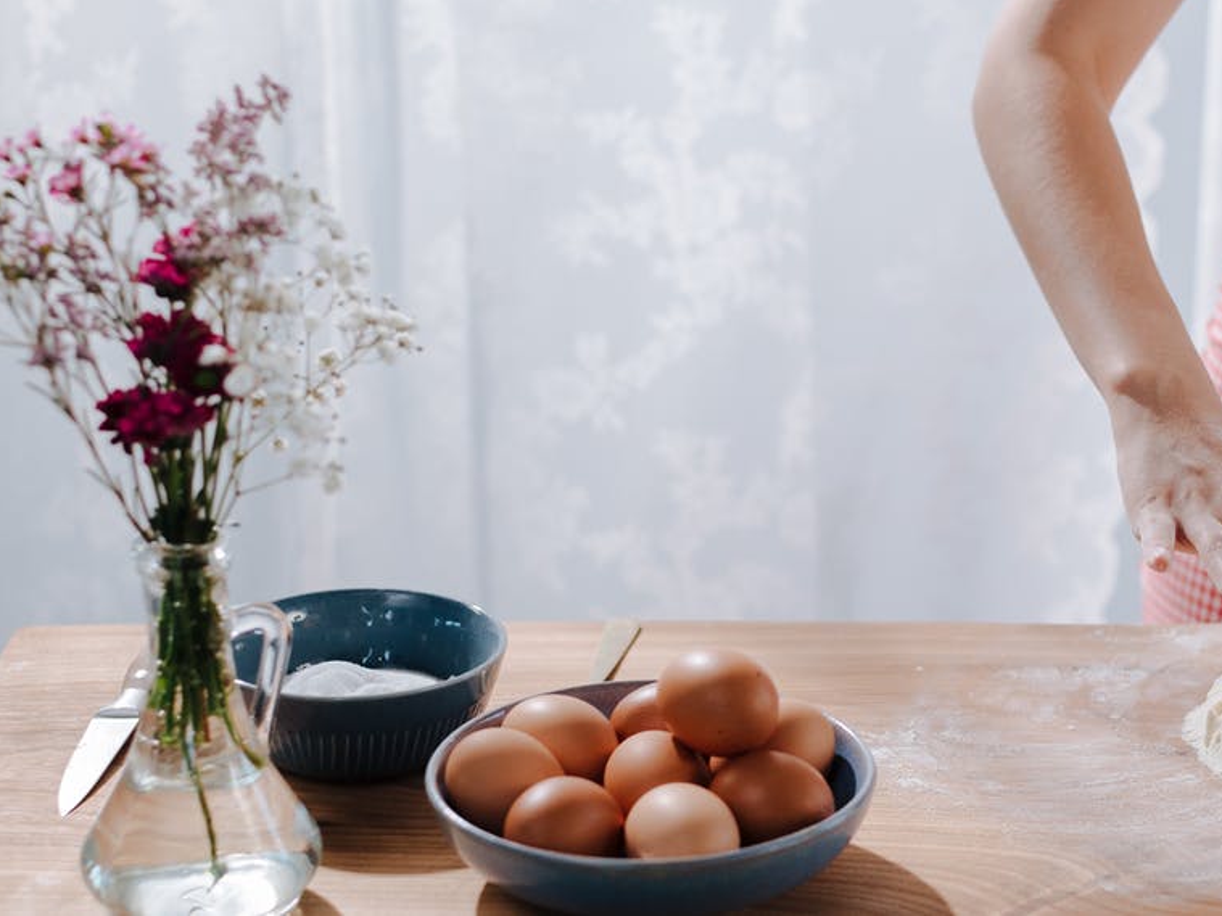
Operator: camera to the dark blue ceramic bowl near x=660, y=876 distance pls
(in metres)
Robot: 1.311
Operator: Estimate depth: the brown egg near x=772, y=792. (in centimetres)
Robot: 136.0
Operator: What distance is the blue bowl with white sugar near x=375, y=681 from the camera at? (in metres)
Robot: 1.498
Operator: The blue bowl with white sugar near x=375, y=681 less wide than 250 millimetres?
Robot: yes
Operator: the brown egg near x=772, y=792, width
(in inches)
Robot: 1.7
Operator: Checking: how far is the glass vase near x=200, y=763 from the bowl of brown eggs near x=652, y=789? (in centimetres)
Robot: 20.8
